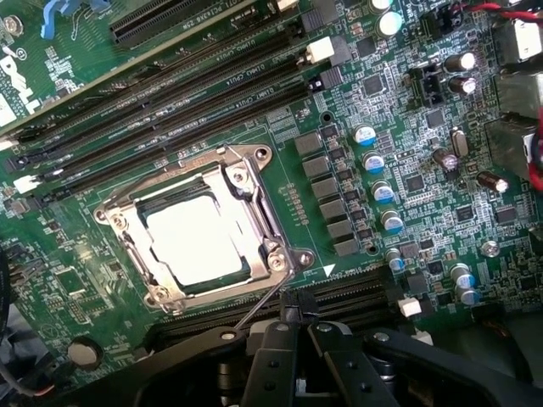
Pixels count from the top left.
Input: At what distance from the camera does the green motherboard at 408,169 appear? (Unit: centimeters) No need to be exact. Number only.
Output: 15
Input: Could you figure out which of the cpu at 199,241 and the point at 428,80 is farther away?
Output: cpu at 199,241
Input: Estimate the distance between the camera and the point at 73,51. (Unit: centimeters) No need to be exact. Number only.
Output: 15
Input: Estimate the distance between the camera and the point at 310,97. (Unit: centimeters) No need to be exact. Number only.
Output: 14
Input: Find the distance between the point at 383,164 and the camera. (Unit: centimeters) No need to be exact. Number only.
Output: 14
